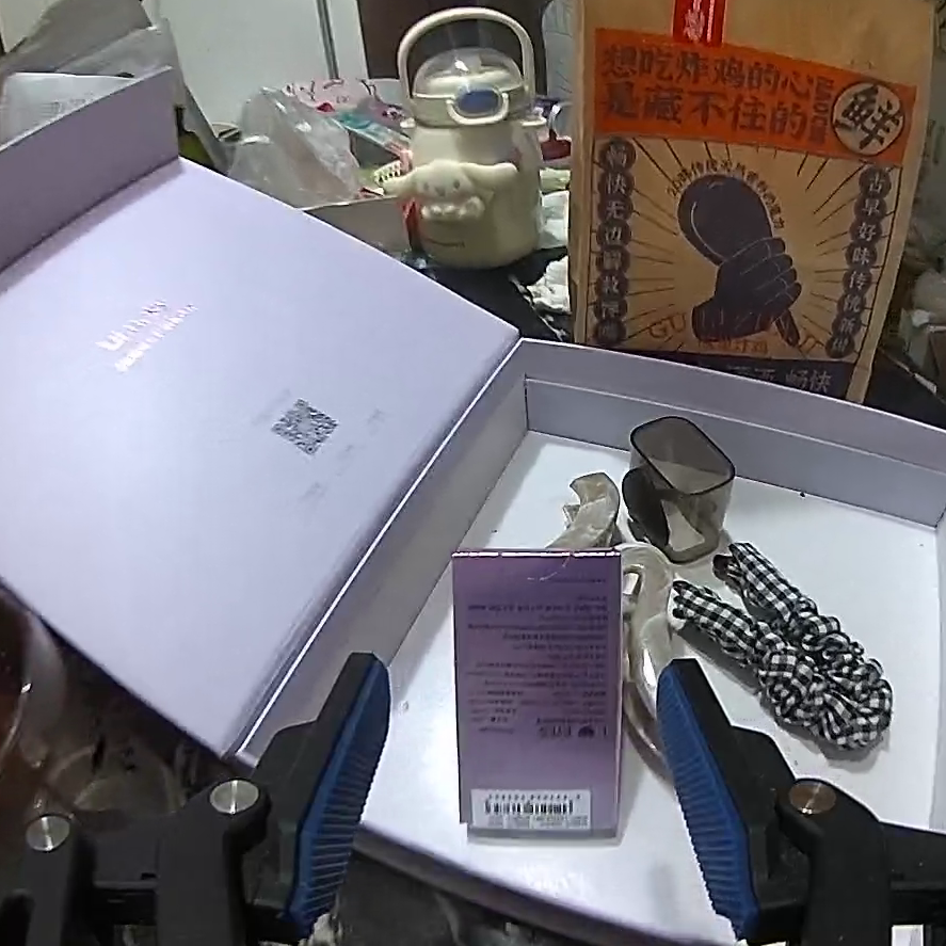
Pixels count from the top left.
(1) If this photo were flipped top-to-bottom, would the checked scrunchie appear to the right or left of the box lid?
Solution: right
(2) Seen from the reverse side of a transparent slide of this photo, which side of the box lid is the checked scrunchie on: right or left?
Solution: left
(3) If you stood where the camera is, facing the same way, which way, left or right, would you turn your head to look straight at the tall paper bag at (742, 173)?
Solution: right
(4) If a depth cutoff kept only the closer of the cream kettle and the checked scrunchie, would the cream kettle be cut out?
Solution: yes
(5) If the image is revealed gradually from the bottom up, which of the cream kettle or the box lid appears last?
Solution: the cream kettle
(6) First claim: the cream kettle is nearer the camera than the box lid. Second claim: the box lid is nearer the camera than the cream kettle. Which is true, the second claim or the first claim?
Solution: the second claim
